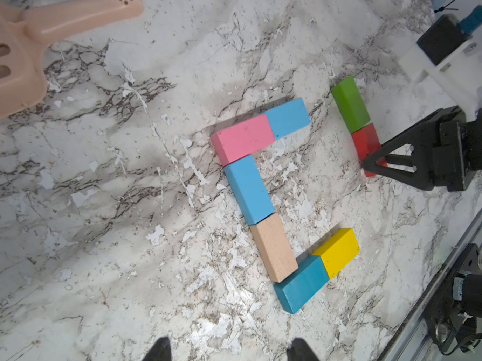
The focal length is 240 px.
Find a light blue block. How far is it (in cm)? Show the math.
Position in the image: (242, 172)
Edges: (237, 160), (262, 219)
Apparent size = sqrt((262 - 237)**2 + (219 - 160)**2) = 64 px
True size ~ 5.8 cm
Depth = focal length * true size / apparent size = 240 * 5.8 / 64 = 21.8 cm
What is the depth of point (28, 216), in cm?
16.4
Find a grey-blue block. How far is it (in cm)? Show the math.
Position in the image: (305, 282)
Edges: (280, 302), (324, 266)
Apparent size = sqrt((324 - 280)**2 + (302 - 266)**2) = 57 px
True size ~ 6.3 cm
Depth = focal length * true size / apparent size = 240 * 6.3 / 57 = 26.5 cm
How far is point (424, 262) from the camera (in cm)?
37.4
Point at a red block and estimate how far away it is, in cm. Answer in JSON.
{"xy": [366, 140], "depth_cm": 30.7}
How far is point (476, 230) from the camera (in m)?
0.460
